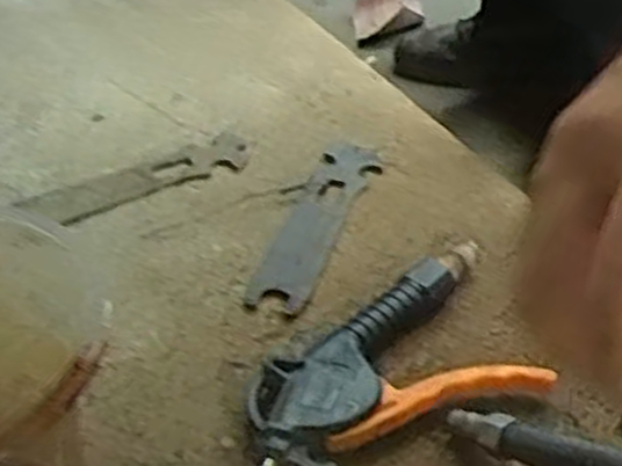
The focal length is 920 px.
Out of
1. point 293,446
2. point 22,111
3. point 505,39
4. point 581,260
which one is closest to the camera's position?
point 581,260

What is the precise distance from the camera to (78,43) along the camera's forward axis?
669 millimetres

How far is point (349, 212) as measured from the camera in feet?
1.64

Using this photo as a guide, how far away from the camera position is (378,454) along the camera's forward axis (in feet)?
1.24

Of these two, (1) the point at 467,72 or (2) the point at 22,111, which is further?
(1) the point at 467,72

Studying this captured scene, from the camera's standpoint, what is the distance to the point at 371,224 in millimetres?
495

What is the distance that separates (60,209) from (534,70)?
32.18 inches

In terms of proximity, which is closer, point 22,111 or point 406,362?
point 406,362

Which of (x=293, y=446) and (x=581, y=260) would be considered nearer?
(x=581, y=260)

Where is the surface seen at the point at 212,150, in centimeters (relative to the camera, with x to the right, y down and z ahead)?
(-5.9, -5.0, 55.3)

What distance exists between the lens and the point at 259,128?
570 mm

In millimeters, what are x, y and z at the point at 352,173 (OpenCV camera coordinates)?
(24, -34, 527)

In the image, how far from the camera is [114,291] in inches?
18.12

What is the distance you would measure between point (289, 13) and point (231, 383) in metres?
0.37

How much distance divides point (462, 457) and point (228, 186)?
21.9 cm

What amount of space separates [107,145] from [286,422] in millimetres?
258

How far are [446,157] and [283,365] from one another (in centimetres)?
20.2

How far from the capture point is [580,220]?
0.781 feet

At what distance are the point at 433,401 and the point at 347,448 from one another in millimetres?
42

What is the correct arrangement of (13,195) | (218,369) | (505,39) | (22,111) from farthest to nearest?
(505,39) > (22,111) > (13,195) > (218,369)

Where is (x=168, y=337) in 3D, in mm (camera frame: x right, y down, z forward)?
(-67, 50, 436)

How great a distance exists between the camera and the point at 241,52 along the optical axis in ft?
2.12

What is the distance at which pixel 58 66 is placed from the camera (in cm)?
63.8
